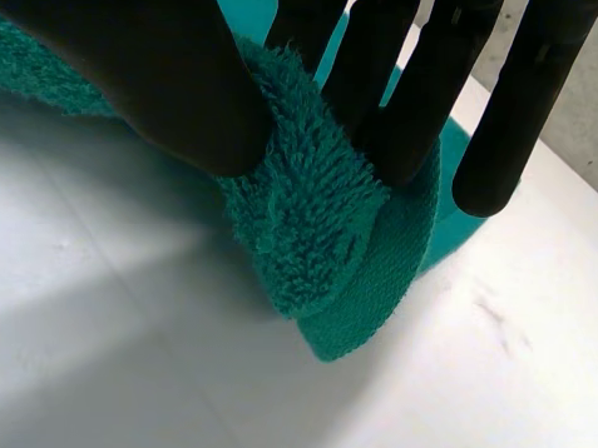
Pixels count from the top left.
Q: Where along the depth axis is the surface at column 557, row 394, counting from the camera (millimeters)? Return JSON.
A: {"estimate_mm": 234}
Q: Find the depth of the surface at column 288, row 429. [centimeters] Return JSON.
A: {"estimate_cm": 15.8}
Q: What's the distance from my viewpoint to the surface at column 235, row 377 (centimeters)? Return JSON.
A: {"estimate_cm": 16.0}
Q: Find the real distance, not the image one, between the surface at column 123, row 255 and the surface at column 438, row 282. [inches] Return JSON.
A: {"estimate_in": 5.9}
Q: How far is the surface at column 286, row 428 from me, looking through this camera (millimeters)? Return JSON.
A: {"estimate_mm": 157}
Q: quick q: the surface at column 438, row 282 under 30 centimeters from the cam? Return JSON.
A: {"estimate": true}
